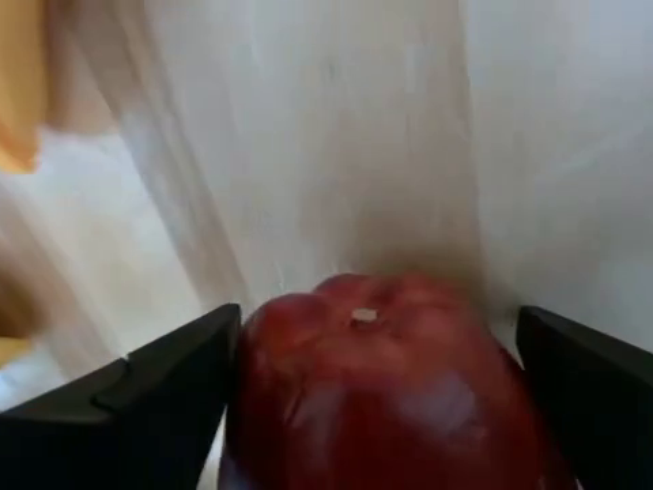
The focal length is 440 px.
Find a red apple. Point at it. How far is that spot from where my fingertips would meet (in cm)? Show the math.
Where the fingertips would meet: pixel (382, 322), depth ≈ 10.9 cm
Red apple: pixel (382, 403), depth ≈ 7.1 cm
Ahead = object depth - fingertip depth = 7.1 - 10.9 = -3.8 cm
Right of the fingertips ≈ -0.4 cm
Down from the fingertips ≈ 0.6 cm
Distance = sqrt(ahead^2 + right^2 + down^2) = sqrt((-3.8)^2 + (-0.4)^2 + 0.6^2) = 3.9 cm
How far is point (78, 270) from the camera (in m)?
0.153
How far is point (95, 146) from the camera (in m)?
0.121
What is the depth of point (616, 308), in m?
0.104
